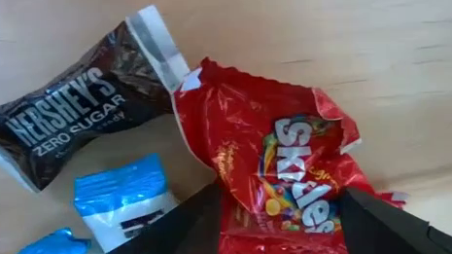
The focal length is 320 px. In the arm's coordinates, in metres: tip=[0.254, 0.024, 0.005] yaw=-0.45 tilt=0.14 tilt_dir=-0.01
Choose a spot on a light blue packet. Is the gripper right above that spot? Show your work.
Light blue packet: at (123, 195)
Spot straight below the gripper: (281, 199)
Offset right in the picture ≈ -0.052 m
Offset up in the picture ≈ 0.006 m
Picture right, in the arm's axes = (cos(yaw), sin(yaw)) = (cos(-0.45), sin(-0.45)) = (0.900, -0.435)
Picture up, in the arm's axes = (-sin(yaw), cos(yaw)) = (0.435, 0.900)
Move = offset right * picture right + offset up * picture up = -0.052 * (0.900, -0.435) + 0.006 * (0.435, 0.900) = (-0.044, 0.028) m
New position = tip + move = (0.254, 0.024) + (-0.044, 0.028) = (0.210, 0.052) m
Distance to move = sqrt((-0.044)^2 + 0.028^2) = 0.052 m
Lined up (within 0.02 m)? 0.052 >= 0.02, so no
